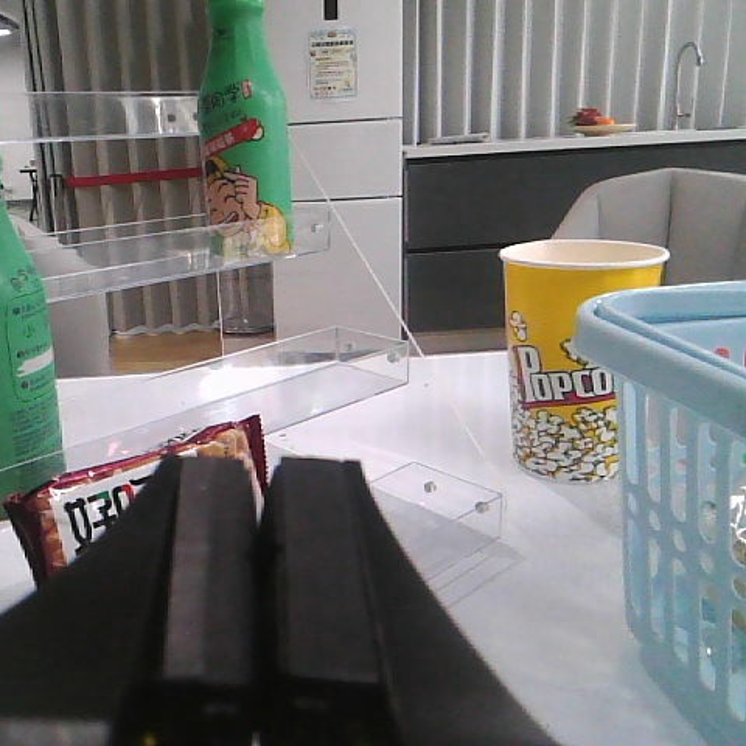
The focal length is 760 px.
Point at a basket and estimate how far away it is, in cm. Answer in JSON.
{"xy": [679, 467], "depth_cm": 34.0}
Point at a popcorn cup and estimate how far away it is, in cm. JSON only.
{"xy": [572, 381], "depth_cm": 57.6}
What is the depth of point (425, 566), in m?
0.504
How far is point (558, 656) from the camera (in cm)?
41.3
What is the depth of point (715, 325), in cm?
40.6
